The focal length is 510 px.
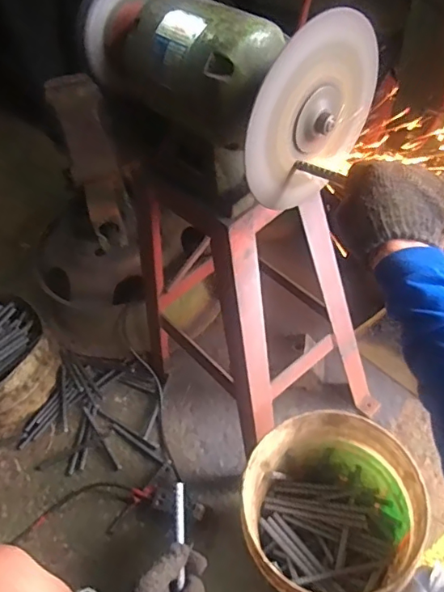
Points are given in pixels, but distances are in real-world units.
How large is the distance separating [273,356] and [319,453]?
0.322 m

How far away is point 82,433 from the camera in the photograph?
1.243 m

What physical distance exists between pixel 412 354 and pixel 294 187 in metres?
0.284

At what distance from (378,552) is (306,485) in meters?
0.172

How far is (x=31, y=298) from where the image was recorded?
1416 mm

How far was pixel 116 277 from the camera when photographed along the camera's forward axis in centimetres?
123.1

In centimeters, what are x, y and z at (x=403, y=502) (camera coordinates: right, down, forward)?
(32.7, 37.3, 92.4)

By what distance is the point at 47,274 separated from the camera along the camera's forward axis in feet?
4.386

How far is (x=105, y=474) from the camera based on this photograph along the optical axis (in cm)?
120.1

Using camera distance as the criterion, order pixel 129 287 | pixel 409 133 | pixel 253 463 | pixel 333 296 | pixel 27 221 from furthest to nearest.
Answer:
1. pixel 27 221
2. pixel 129 287
3. pixel 333 296
4. pixel 253 463
5. pixel 409 133

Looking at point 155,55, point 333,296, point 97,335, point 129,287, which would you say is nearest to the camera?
point 155,55

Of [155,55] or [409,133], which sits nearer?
[155,55]

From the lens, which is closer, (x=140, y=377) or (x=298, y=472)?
(x=298, y=472)

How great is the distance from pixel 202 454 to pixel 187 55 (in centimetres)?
90.1

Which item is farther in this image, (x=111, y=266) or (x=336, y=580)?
(x=111, y=266)

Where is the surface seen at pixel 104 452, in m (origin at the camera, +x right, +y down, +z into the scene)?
(-0.282, 0.376, 1.237)

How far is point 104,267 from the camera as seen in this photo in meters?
1.242

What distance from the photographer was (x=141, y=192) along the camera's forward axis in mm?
862

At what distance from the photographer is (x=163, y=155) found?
31.32 inches

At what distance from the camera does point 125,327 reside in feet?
4.198

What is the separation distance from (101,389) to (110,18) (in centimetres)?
89.1

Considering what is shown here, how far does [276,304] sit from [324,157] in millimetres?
621

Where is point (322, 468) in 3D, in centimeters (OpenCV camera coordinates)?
(19.9, 34.2, 101.4)
